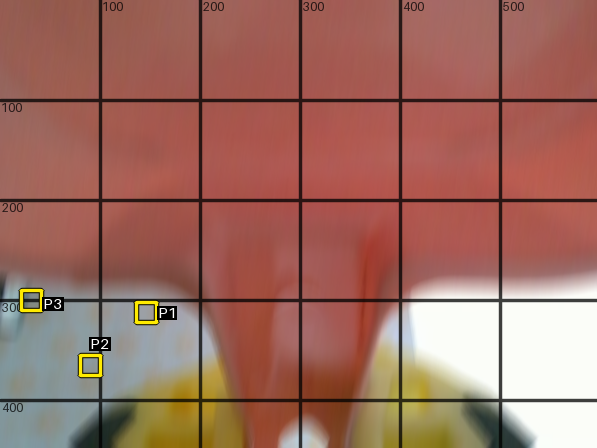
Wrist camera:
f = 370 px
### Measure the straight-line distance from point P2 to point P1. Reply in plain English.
Somewhere around 0.145 m.

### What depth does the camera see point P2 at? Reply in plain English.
I'd estimate 0.742 m.

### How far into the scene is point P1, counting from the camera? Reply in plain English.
About 0.803 m from the camera.

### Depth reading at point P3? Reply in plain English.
The camera is 0.750 m from point P3.

